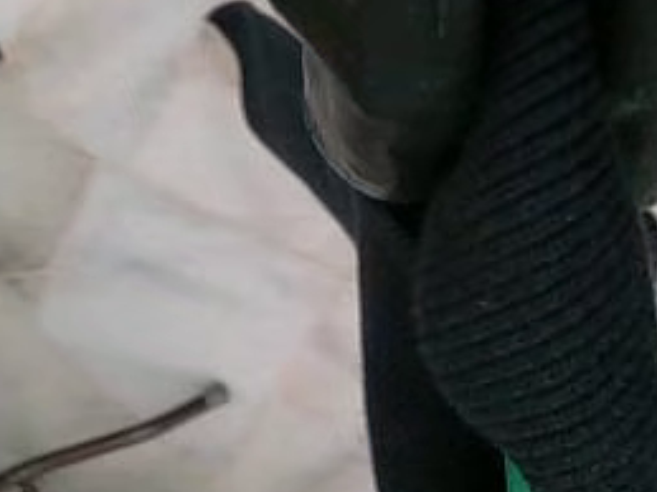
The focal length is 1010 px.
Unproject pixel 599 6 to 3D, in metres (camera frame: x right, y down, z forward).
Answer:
(0.018, -0.016, 0.064)

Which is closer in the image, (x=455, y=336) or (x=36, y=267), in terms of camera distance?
(x=455, y=336)

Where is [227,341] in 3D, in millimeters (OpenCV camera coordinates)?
(-106, 103, 1109)

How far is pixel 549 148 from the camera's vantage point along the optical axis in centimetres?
6.3

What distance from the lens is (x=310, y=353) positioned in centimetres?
109.4

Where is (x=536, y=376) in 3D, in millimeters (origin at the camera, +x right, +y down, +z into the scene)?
(15, 9, 69)

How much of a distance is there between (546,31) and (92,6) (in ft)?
3.107

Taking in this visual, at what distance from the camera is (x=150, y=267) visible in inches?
42.60

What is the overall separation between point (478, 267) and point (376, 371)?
0.043 m

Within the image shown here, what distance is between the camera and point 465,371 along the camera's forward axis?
7.2cm

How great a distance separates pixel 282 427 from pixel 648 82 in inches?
43.70

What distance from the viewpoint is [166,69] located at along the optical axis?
97.1 centimetres

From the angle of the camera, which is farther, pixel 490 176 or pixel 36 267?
pixel 36 267

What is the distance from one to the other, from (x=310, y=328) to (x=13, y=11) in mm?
422

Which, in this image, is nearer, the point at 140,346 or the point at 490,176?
the point at 490,176

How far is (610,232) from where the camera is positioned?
2.54 inches

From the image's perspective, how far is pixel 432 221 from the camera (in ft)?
0.228

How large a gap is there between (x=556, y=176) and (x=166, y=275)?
3.403 feet

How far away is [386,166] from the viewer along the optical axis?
7.4 centimetres

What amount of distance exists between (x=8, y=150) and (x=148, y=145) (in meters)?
0.147

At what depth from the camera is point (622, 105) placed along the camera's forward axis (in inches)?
2.81
